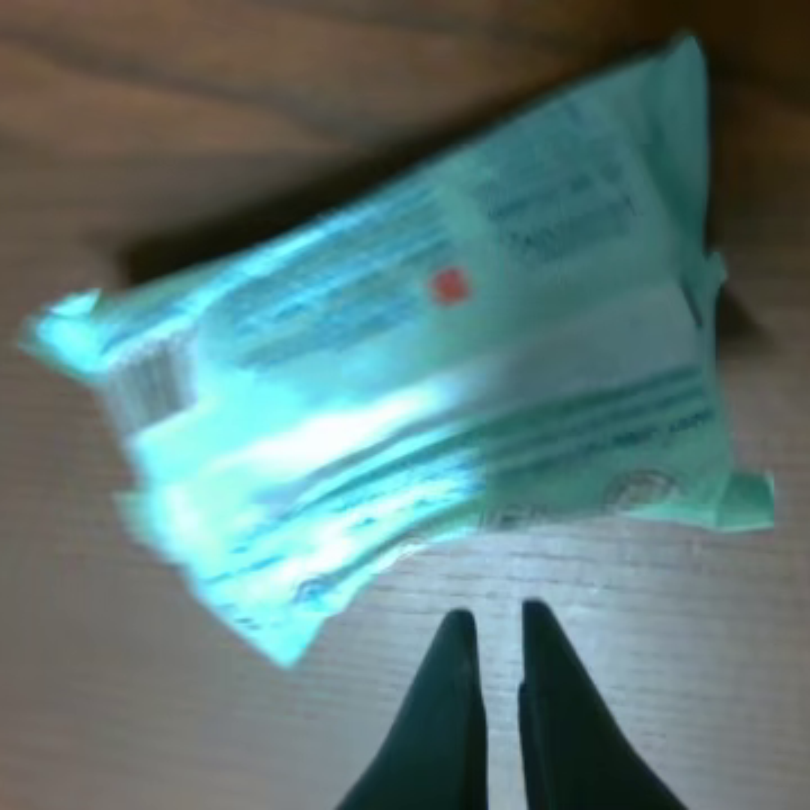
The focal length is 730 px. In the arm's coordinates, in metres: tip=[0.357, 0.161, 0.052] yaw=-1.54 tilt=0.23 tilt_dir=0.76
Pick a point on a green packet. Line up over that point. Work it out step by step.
Green packet: at (419, 428)
Where the gripper would land: (524, 494)
Offset right in the image ≈ -0.014 m
Offset up in the image ≈ 0.024 m
Image right, in the arm's axes = (cos(yaw), sin(yaw)) = (cos(-1.54), sin(-1.54)) = (0.031, -1.000)
Image up, in the arm's axes = (-sin(yaw), cos(yaw)) = (1.000, 0.031)
Move = offset right × image right + offset up × image up = -0.014 × (0.031, -1.000) + 0.024 × (1.000, 0.031) = (0.024, 0.015) m
Goal = tip + move = (0.357, 0.161) + (0.024, 0.015) = (0.381, 0.176) m
Length of the move = √(0.024² + 0.015²) = 0.028 m
Lined up to begin with (within 0.02 m)? 0.028 ≥ 0.02, so no
